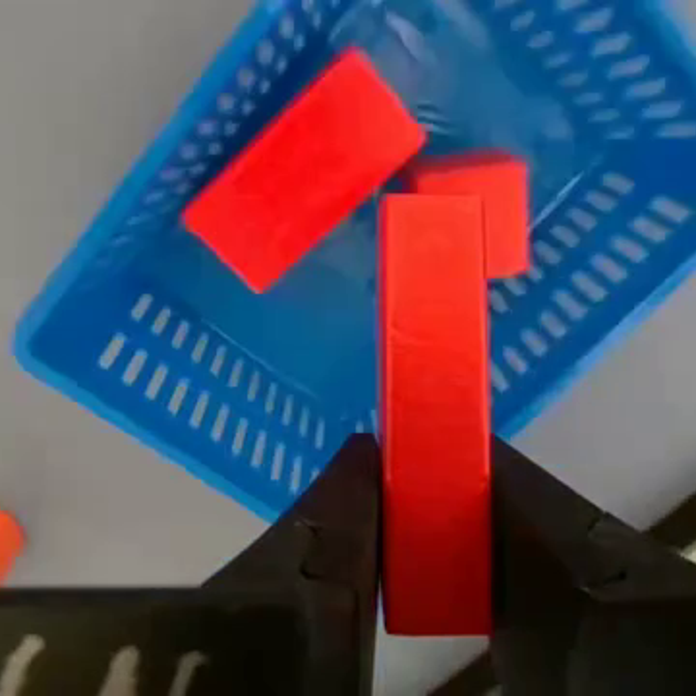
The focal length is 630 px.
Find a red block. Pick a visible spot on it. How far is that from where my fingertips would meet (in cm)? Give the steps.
Where the fingertips would meet: pixel (418, 458), depth ~ 10.9 cm
Red block: pixel (345, 136), depth ~ 14.9 cm
Ahead = object depth - fingertip depth = 14.9 - 10.9 = 4.0 cm
Right of the fingertips ~ -1.4 cm
Down from the fingertips ~ -7.0 cm
Total distance = sqrt(ahead**2 + right**2 + down**2) = sqrt(4.0**2 + (-1.4)**2 + (-7.0)**2) = 8.2 cm
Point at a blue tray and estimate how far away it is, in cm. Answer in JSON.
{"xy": [229, 370], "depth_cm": 19.6}
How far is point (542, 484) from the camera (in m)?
0.08
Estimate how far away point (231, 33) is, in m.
0.17
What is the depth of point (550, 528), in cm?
7.0
